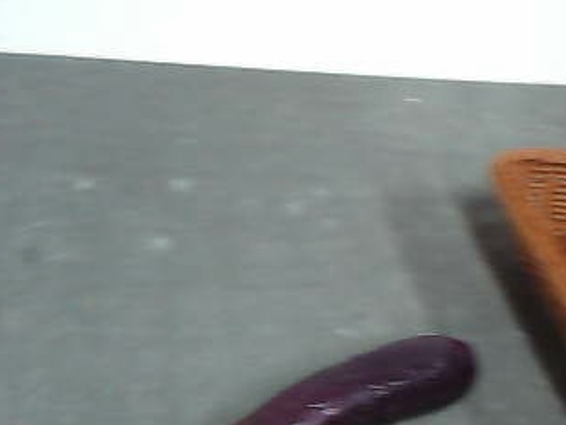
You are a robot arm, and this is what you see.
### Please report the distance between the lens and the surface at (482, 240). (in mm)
approx. 593 millimeters

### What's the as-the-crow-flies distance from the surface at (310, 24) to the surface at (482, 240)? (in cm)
approx. 28.4 centimeters

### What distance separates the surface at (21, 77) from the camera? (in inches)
approx. 28.1 inches

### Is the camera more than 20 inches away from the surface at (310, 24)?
yes

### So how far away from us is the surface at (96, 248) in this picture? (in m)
approx. 0.537 meters

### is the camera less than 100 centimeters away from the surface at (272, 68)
yes

